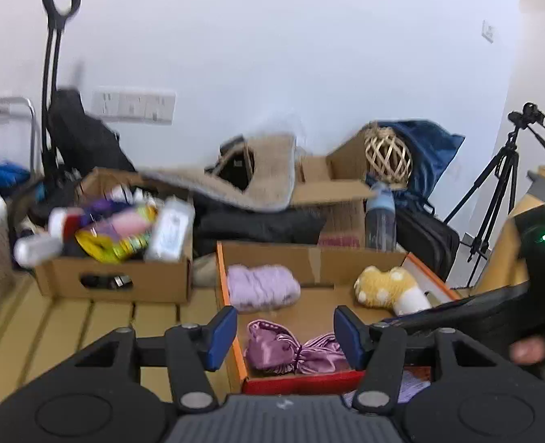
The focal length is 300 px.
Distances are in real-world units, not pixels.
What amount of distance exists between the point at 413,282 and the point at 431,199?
0.881 metres

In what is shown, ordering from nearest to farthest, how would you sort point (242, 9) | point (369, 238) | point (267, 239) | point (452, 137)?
point (267, 239), point (369, 238), point (242, 9), point (452, 137)

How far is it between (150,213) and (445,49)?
1.181 meters

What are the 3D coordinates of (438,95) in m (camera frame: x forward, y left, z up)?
(0.980, -0.640, 0.503)

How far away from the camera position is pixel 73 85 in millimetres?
706

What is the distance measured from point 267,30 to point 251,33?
4.8 cm

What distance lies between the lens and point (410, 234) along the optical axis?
0.612 metres

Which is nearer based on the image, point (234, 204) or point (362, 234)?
point (234, 204)

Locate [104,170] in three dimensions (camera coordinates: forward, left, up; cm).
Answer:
(56.4, 35.4, 11.1)

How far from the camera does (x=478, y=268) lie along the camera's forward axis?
1.142 metres

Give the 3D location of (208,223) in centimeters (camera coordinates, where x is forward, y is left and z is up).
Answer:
(48.5, 10.4, -0.3)

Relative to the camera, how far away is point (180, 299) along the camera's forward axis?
0.375 m

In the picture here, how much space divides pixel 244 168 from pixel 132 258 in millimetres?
404

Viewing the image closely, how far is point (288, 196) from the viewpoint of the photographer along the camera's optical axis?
536 mm

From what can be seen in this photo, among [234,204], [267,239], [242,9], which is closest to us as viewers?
[267,239]

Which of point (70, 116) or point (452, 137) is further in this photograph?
point (452, 137)

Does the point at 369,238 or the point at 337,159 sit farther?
the point at 337,159

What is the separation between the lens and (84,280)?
32.5cm

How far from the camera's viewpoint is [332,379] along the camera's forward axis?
0.228 m

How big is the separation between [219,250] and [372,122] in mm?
722

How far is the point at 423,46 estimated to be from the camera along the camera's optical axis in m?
0.887

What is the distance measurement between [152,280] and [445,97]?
119.5cm

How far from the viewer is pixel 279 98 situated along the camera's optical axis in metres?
0.881
